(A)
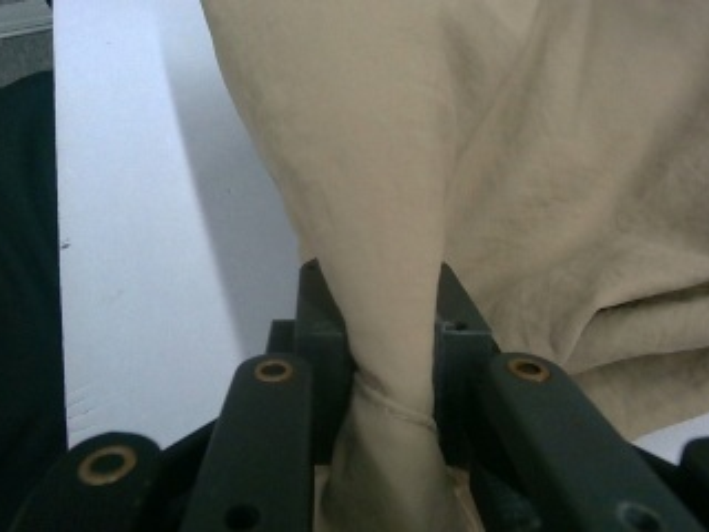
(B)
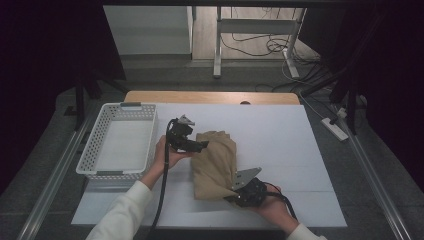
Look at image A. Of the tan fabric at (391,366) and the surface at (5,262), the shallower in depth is the tan fabric at (391,366).
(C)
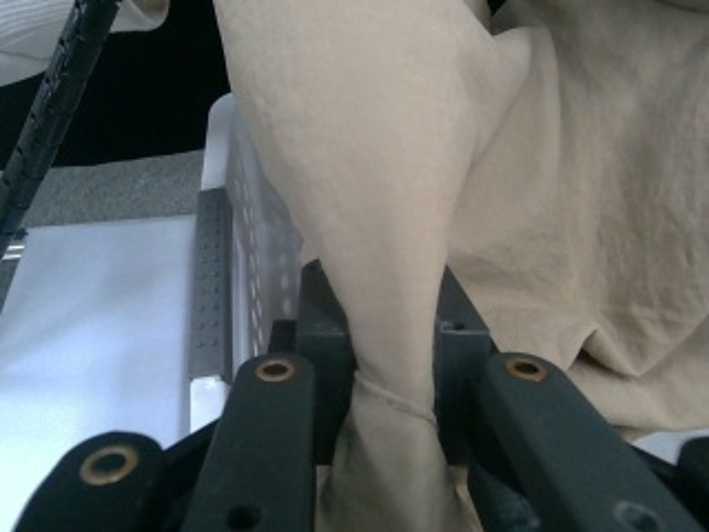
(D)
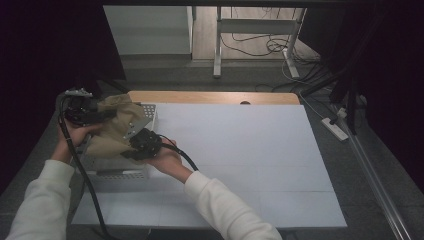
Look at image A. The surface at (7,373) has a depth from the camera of 205mm.
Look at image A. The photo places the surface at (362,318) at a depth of 79mm.
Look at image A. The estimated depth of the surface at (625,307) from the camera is 116mm.
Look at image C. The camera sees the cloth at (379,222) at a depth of 83mm.
